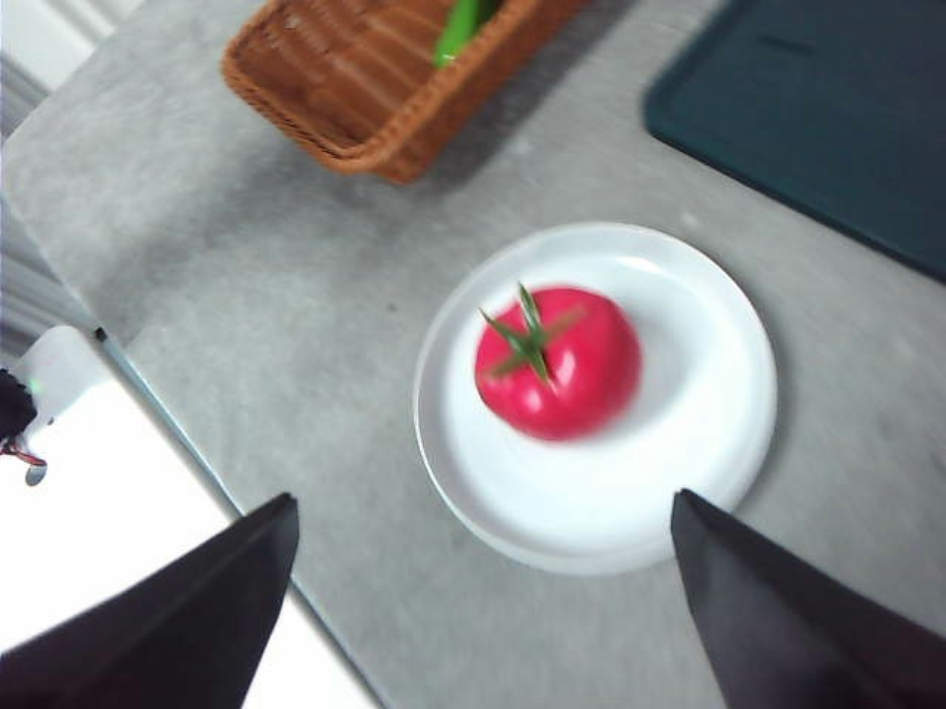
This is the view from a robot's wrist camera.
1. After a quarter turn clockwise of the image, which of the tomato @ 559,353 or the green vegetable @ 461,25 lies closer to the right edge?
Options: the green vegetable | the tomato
the green vegetable
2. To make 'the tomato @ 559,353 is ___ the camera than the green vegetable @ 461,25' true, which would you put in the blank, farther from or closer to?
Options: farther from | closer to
closer to
